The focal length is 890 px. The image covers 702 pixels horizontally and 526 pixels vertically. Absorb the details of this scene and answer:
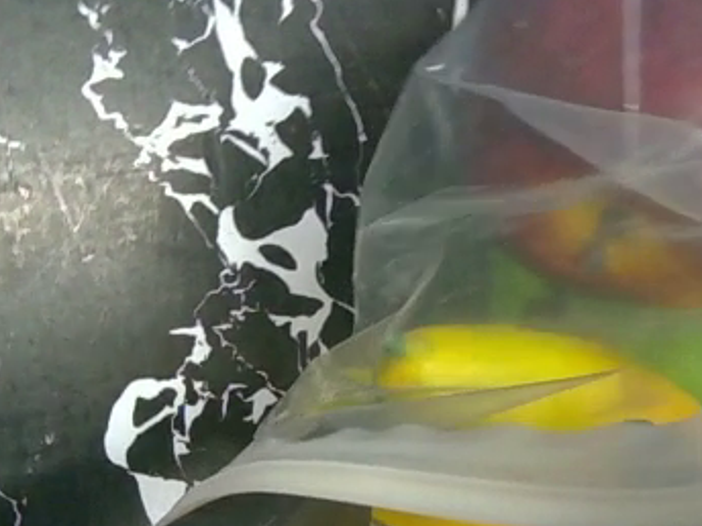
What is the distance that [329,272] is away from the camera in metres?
0.226

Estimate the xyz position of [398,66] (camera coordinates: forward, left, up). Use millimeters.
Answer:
(239, -14, 52)

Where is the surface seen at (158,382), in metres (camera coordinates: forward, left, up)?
(0.206, 0.042, -0.027)

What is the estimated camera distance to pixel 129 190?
0.677ft

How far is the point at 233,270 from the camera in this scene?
215mm

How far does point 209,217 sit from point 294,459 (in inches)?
4.06

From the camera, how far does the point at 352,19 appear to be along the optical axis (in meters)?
0.235

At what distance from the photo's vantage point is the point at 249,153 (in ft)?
0.721

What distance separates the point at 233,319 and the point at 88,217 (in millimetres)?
38

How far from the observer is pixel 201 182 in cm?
21.4

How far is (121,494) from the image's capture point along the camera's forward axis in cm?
20.0

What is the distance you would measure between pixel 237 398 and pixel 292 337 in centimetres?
2.0

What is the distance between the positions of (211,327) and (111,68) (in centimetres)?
6.1

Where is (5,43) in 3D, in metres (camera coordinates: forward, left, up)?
(0.198, 0.069, 0.044)

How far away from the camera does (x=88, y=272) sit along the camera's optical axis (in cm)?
20.1

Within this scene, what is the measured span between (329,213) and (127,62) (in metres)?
0.057

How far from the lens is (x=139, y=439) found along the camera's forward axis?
0.203 metres
